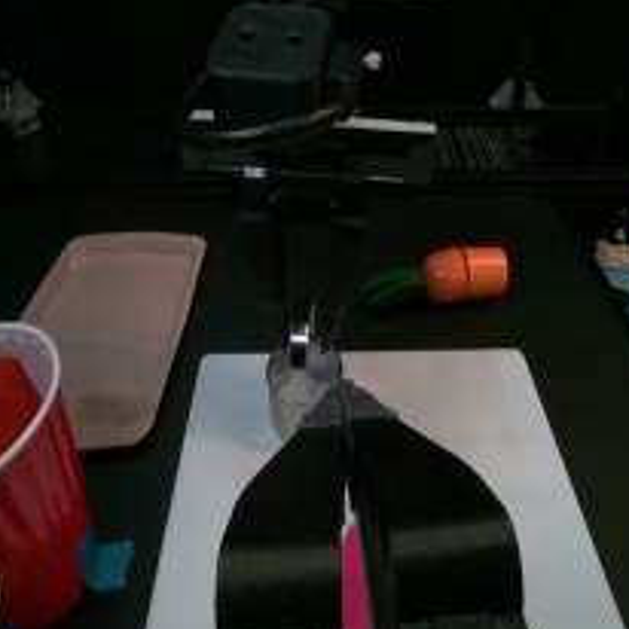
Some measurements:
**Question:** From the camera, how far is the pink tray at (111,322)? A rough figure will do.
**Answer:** Around 431 mm

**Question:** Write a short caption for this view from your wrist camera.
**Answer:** Two robot grippers over a white board

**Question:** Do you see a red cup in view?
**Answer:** Yes, there is a red cup at the left edge.

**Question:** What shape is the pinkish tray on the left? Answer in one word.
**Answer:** Rectangular

